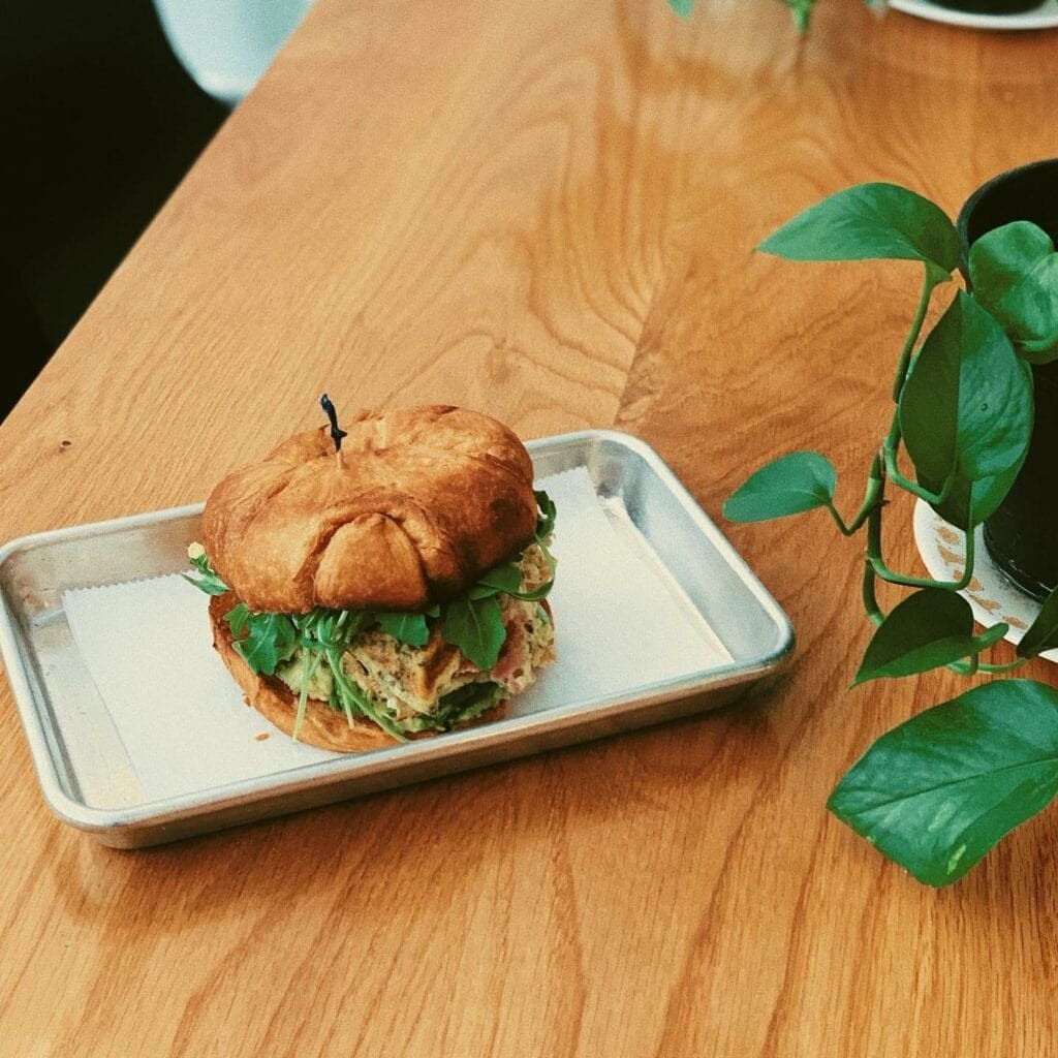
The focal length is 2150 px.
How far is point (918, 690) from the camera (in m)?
0.751
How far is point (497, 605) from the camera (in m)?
0.717
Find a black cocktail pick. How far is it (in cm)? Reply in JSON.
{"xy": [334, 428], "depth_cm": 73.4}
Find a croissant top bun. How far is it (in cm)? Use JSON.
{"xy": [373, 514], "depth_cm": 70.9}
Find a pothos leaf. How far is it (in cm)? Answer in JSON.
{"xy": [870, 228], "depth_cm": 65.7}
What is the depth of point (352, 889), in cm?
68.1
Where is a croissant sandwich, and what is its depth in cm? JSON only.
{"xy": [382, 578], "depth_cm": 69.4}
